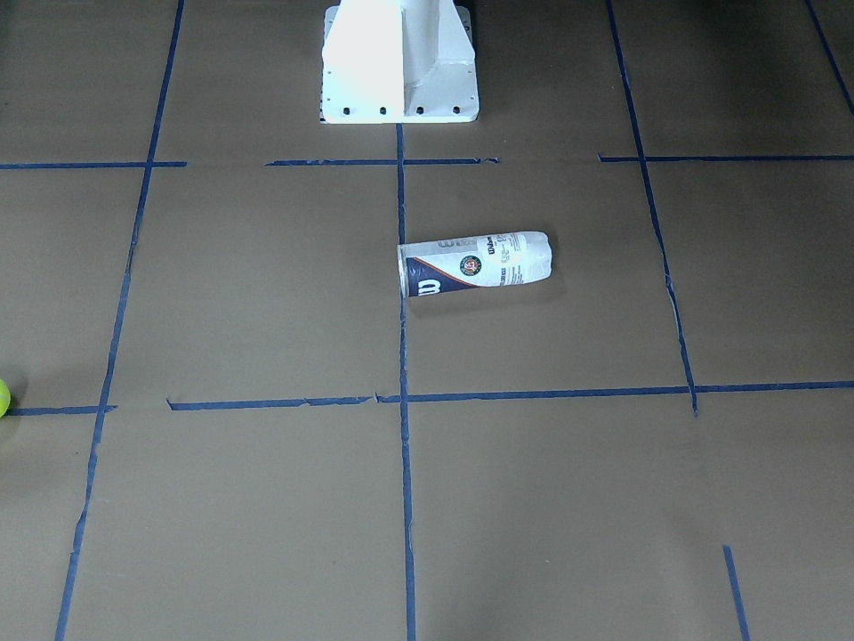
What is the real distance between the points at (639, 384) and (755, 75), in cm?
66.4
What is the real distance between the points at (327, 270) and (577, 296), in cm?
37.3
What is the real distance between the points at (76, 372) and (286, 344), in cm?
28.0
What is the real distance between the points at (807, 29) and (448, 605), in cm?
120.7
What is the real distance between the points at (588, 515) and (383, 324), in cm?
37.7
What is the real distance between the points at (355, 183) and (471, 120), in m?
0.227
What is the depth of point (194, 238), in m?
0.919
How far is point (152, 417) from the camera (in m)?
0.809
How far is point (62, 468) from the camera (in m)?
0.779
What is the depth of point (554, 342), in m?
0.878
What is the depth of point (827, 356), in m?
0.886
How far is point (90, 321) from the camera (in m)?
0.856
